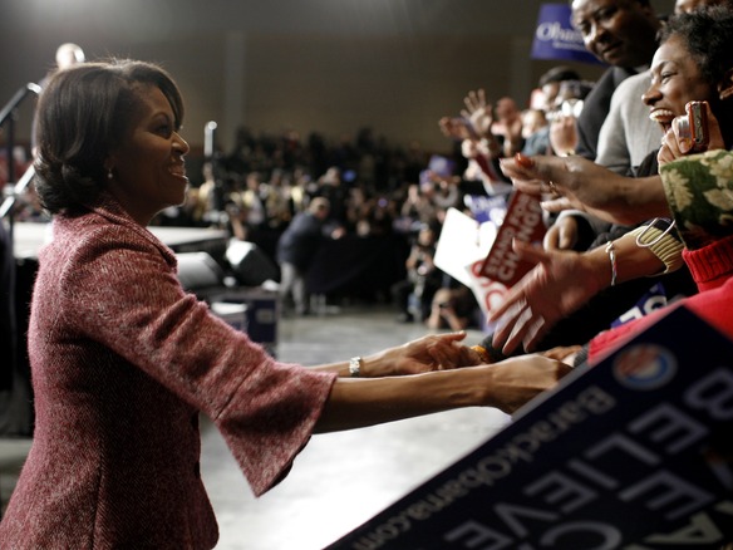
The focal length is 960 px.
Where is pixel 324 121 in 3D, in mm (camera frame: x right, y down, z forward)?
(-726, -2665, 16641)

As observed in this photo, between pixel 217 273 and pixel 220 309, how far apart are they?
0.74 ft

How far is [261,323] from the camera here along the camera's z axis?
725 cm

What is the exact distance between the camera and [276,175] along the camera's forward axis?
13.4 m

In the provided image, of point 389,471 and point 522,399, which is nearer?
point 522,399

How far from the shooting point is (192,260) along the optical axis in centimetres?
571

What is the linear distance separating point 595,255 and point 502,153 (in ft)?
11.3

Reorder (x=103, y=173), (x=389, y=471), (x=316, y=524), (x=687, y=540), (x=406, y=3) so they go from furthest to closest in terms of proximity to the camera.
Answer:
(x=406, y=3)
(x=389, y=471)
(x=316, y=524)
(x=103, y=173)
(x=687, y=540)

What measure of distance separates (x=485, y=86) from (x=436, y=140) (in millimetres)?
1231

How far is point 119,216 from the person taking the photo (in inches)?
55.3

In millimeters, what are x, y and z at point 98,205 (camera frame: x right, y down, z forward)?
(-397, -103, 1439)

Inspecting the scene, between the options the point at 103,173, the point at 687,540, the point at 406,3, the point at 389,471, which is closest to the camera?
the point at 687,540

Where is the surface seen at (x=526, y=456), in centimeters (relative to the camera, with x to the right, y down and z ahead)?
(14, 15, 81)

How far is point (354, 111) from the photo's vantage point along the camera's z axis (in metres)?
16.6

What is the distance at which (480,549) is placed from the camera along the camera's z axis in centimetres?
90

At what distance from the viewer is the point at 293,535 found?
151 inches

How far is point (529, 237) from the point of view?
2.38 meters

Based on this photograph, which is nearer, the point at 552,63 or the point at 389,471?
the point at 389,471

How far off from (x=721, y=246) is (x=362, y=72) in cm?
1569

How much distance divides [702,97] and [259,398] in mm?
1005

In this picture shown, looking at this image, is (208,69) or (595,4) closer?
(595,4)

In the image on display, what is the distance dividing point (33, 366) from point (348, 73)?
15.6 m

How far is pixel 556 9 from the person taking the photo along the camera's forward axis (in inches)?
239
